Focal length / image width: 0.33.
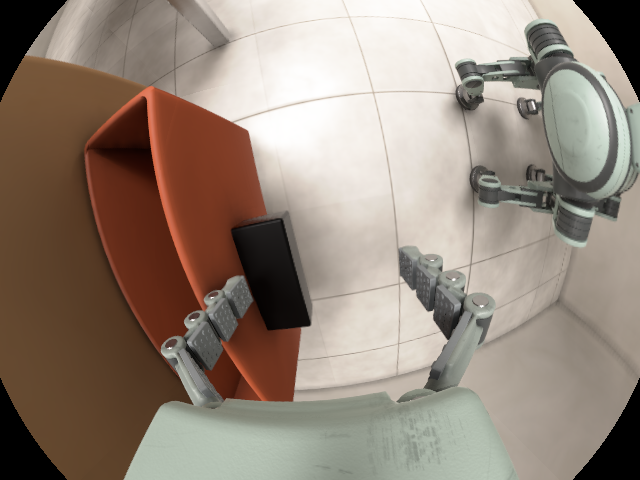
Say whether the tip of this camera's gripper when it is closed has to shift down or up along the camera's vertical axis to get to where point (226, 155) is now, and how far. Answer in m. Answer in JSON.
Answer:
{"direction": "up", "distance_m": 0.111}

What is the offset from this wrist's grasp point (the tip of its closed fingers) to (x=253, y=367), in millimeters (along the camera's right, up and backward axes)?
(-59, -88, -10)

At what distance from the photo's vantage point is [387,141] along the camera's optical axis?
1.704 feet

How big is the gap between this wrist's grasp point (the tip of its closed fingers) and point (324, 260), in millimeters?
486

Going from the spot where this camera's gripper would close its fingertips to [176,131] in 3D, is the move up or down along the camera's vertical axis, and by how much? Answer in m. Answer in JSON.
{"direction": "up", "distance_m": 0.100}

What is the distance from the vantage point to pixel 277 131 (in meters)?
0.514

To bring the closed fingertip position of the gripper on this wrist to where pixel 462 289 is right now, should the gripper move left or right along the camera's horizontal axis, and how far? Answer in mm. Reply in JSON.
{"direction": "right", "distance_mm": 70}

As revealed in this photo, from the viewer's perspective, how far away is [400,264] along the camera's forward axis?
0.139 meters

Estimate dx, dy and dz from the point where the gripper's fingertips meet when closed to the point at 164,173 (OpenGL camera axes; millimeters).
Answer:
(-92, 66, 51)

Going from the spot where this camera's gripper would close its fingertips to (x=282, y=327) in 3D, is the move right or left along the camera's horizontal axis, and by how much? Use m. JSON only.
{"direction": "left", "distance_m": 0.040}

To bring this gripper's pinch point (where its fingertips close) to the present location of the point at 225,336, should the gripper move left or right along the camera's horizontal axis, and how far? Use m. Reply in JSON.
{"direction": "left", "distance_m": 0.057}

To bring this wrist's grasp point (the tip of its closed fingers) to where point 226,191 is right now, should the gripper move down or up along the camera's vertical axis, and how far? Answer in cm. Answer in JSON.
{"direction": "up", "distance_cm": 7.1}

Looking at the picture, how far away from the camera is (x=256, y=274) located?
191 millimetres

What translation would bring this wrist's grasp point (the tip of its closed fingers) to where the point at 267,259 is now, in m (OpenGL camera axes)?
(-0.048, 0.009, -0.038)

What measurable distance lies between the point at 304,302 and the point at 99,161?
24.1 cm

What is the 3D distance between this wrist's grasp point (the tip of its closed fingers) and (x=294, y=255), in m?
0.056

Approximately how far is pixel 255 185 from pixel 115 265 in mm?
197

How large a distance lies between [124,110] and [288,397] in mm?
330

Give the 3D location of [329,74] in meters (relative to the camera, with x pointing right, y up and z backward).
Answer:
(0.027, 0.462, -0.459)

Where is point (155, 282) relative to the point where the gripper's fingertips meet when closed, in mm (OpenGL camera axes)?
(-166, -17, -16)
